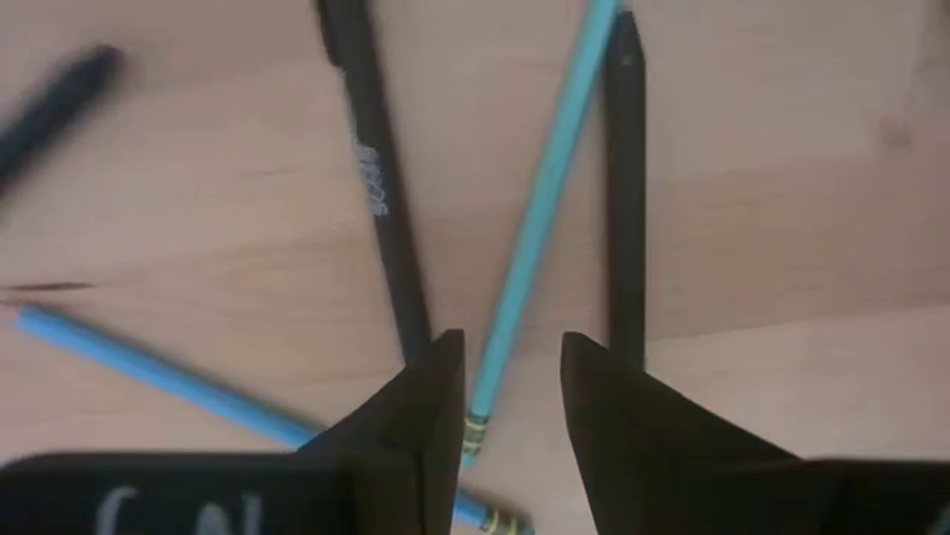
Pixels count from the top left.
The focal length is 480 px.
If this photo were mirrored by mistake, on which side of the light blue pencil at column 545, row 208 would the light blue stick at column 37, row 321 appear, left or right?
right
Would the light blue stick at column 37, row 321 survive a crop that discards everything to the left of the gripper?
no
